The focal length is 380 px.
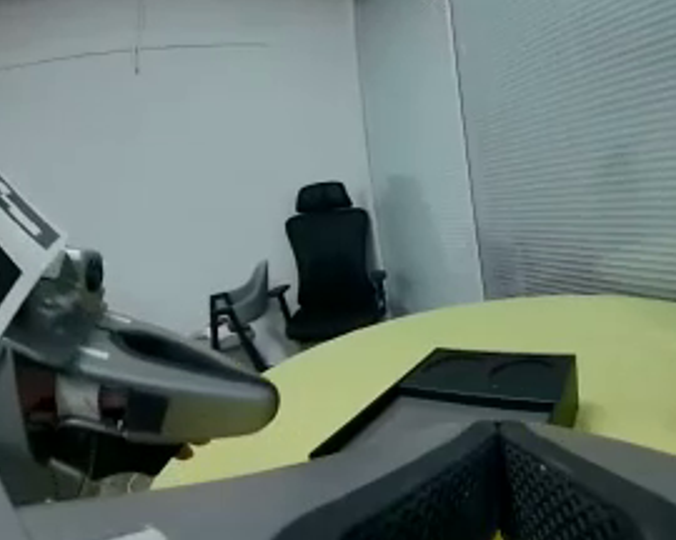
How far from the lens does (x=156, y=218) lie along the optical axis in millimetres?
2380

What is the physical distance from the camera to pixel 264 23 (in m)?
2.33

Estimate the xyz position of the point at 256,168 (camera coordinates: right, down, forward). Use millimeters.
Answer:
(-525, -616, 2452)

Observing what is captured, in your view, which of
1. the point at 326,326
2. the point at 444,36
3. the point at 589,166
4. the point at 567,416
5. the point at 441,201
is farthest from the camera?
the point at 326,326

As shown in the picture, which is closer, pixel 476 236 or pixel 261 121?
pixel 476 236

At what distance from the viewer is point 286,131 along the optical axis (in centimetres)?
245.0

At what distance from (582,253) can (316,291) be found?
1.75 meters

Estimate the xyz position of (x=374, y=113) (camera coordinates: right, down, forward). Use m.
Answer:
(0.168, -0.897, 2.115)

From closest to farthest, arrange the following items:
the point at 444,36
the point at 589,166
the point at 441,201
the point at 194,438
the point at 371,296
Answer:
1. the point at 194,438
2. the point at 589,166
3. the point at 444,36
4. the point at 441,201
5. the point at 371,296

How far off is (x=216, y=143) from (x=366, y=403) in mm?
2197

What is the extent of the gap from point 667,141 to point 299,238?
209.5cm

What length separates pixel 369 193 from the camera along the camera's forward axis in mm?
2473

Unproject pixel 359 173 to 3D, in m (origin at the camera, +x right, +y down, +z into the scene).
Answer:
(0.122, -0.641, 2.549)

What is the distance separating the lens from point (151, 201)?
2.36m

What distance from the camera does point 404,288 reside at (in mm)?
2184

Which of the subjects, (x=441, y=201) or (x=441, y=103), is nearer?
(x=441, y=103)

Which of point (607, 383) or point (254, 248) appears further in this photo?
point (254, 248)

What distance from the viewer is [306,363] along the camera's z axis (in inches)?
31.61

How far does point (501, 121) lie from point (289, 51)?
1830 mm

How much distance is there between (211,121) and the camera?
2363mm

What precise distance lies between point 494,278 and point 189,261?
1864mm

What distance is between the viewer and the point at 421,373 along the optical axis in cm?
47.1

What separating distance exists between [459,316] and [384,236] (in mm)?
1476
